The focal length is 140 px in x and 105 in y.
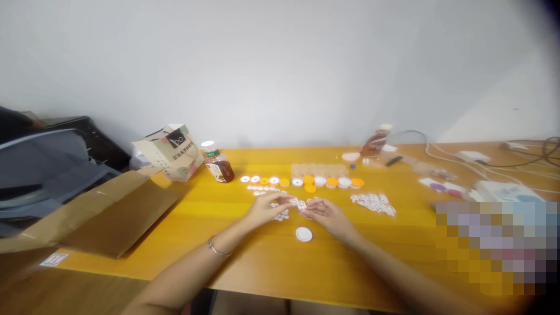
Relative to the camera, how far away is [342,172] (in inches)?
20.15

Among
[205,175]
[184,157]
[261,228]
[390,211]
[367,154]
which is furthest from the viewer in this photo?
[367,154]

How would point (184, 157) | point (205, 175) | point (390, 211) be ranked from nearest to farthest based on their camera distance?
point (390, 211)
point (184, 157)
point (205, 175)

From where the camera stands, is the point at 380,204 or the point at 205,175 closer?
the point at 380,204

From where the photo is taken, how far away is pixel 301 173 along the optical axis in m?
0.512

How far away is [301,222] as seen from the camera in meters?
0.366

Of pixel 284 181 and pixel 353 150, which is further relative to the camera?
pixel 353 150

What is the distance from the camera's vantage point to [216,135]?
4.300ft

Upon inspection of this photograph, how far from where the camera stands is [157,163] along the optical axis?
1.348 feet

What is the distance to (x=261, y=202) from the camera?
291mm

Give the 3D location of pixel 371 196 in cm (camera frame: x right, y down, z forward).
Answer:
(25.1, 14.6, 43.7)

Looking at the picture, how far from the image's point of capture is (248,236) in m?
0.328

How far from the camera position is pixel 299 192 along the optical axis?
446 millimetres

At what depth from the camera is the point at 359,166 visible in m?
0.555

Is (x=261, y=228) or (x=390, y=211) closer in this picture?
(x=261, y=228)

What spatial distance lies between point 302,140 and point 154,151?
1.012 meters

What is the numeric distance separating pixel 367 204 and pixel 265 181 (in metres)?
0.293

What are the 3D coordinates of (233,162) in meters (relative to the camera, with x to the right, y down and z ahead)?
(-0.209, 0.027, 0.607)

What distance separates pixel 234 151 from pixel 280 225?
48.5 centimetres

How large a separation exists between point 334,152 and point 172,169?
2.120 ft

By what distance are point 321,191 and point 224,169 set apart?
31.7 centimetres

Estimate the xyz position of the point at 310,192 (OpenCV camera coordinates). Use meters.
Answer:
(0.091, 0.143, 0.447)

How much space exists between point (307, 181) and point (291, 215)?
150 millimetres
